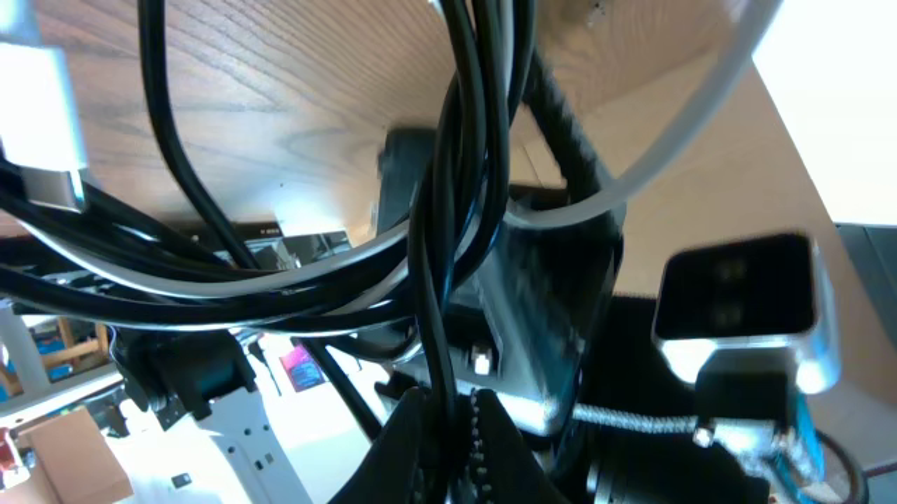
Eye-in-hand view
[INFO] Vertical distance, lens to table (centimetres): 13.5
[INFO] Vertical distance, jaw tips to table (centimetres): 16.5
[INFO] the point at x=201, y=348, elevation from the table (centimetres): 11.9
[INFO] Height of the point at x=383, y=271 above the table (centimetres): 13.1
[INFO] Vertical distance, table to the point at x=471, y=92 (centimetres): 10.4
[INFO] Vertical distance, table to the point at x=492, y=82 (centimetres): 10.3
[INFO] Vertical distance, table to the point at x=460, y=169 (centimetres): 11.8
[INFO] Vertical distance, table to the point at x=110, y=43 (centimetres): 0.0
